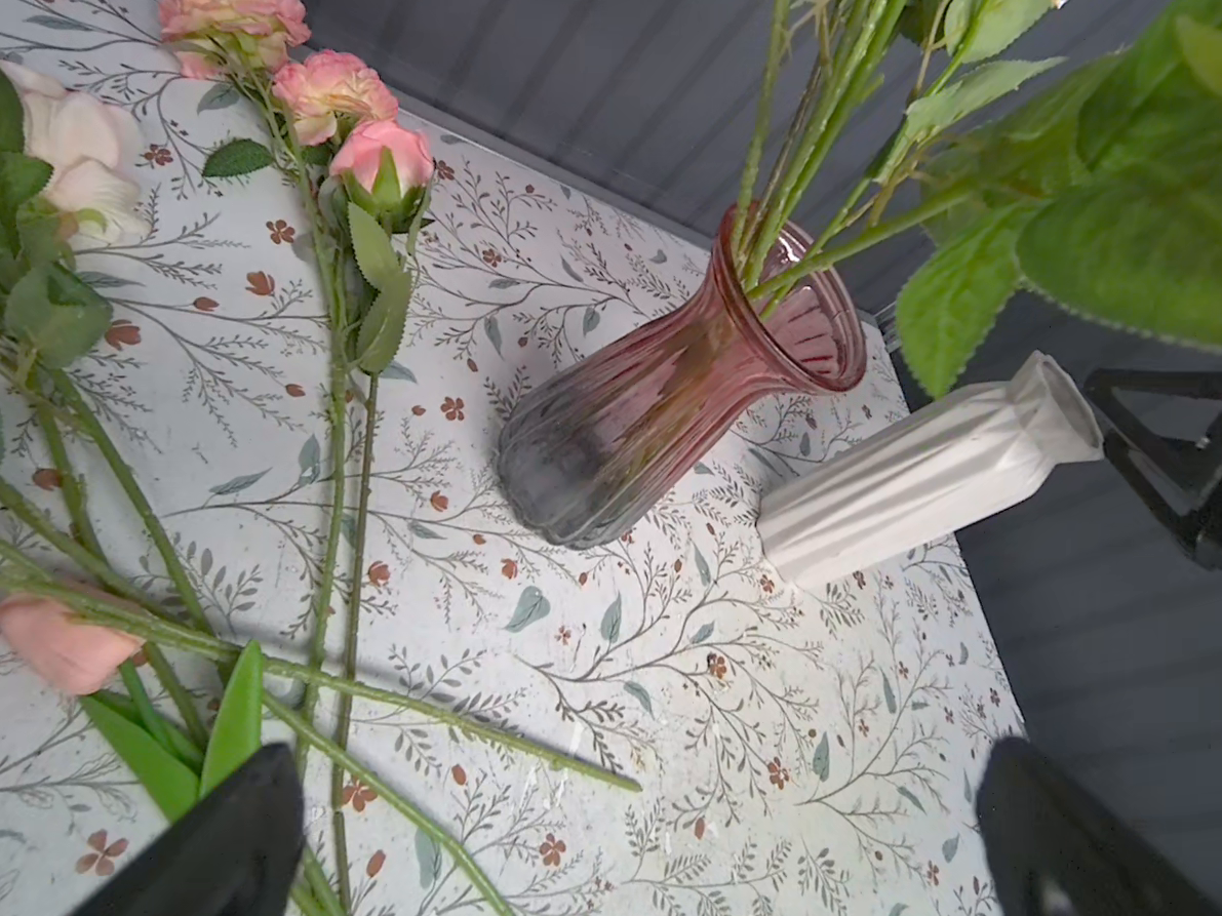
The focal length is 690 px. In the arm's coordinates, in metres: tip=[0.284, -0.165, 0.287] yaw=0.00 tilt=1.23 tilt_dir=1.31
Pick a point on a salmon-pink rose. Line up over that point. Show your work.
Salmon-pink rose: at (328, 86)
Going straight down, the gripper lands at: (208, 913)
Offset right in the image: about -0.079 m (as if seen from straight overhead; perspective puts the point's pixel right of the landing spot)
Offset up in the image: about 0.384 m
Image right, in the arm's axes = (cos(yaw), sin(yaw)) = (cos(0.00), sin(0.00)) = (1.000, 0.000)
Image up, in the arm's axes = (-sin(yaw), cos(yaw)) = (0.000, 1.000)
Move = offset right * image right + offset up * image up = -0.079 * (1.000, 0.000) + 0.384 * (0.000, 1.000) = (-0.079, 0.384) m
New position = tip + move = (0.284, -0.165) + (-0.079, 0.384) = (0.205, 0.219) m
Distance to move = sqrt((-0.079)^2 + 0.384^2) = 0.392 m
Lined up before moving (within 0.02 m)? 0.392 >= 0.02, so no
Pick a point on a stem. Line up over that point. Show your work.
Stem: at (281, 710)
Going straight down, the gripper lands at: (208, 913)
Offset right in the image: about 0.005 m
Offset up in the image: about 0.068 m
Image right, in the arm's axes = (cos(yaw), sin(yaw)) = (cos(0.00), sin(0.00)) = (1.000, 0.000)
Image up, in the arm's axes = (-sin(yaw), cos(yaw)) = (0.000, 1.000)
Move = offset right * image right + offset up * image up = 0.005 * (1.000, 0.000) + 0.068 * (0.000, 1.000) = (0.005, 0.068) m
New position = tip + move = (0.284, -0.165) + (0.005, 0.068) = (0.289, -0.097) m
Distance to move = sqrt(0.005^2 + 0.068^2) = 0.068 m
Lined up before moving (within 0.02 m)? 0.068 >= 0.02, so no
